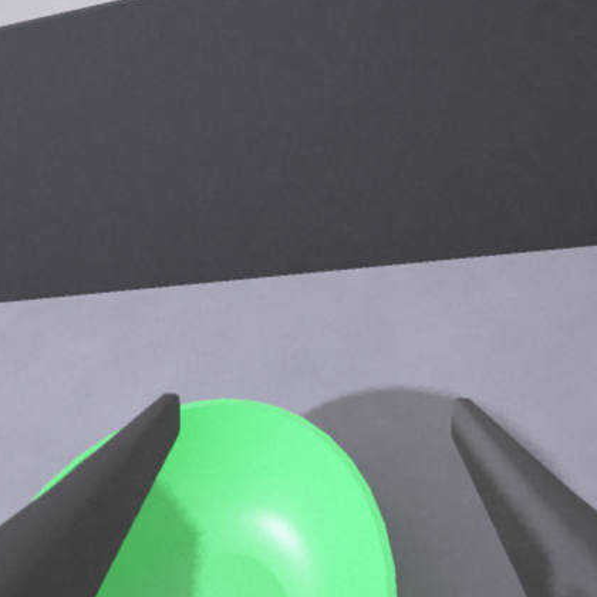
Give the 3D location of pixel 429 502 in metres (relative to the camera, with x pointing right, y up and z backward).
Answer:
(0.062, -0.095, -0.241)

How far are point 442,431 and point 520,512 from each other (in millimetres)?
174

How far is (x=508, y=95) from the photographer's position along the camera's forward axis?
17.36 inches

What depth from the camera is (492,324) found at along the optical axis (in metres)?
0.304

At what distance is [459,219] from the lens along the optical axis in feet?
1.779

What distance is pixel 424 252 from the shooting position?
0.581 meters

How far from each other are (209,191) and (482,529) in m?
0.435

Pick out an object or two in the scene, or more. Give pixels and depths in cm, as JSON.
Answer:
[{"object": "bowl", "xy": [246, 553], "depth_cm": 24.3}]

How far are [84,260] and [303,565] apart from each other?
0.536 meters

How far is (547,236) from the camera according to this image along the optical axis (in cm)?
54.3

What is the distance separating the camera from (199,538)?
0.827 ft

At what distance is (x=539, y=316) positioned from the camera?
30.0 centimetres

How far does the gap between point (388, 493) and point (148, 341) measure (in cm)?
20.1

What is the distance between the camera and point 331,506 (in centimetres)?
22.1

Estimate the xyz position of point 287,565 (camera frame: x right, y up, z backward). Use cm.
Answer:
(-0.4, -11.7, -23.4)
